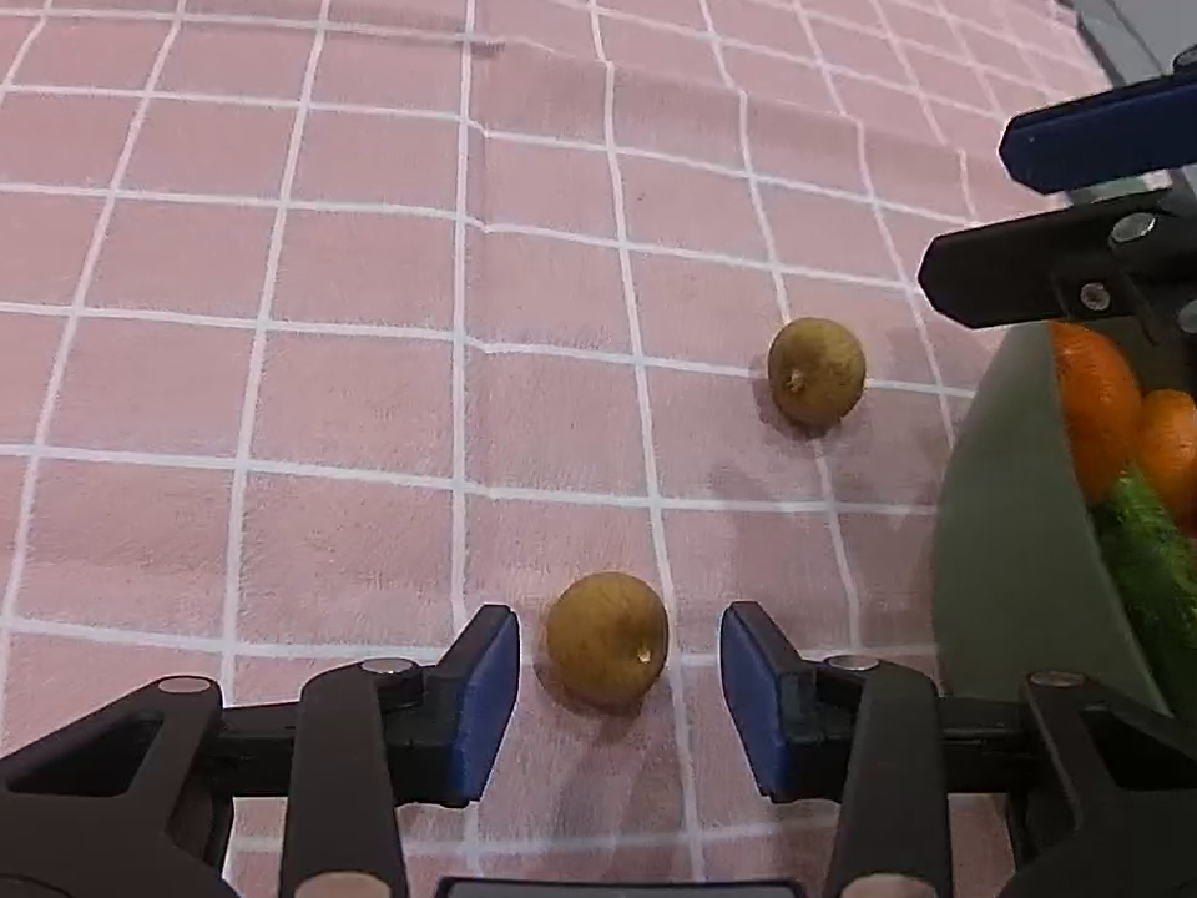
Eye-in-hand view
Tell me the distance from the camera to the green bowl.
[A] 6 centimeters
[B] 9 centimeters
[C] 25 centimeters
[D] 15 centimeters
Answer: [D]
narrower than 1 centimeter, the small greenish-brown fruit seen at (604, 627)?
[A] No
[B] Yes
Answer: [A]
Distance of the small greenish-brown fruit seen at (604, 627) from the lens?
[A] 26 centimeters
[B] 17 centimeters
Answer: [B]
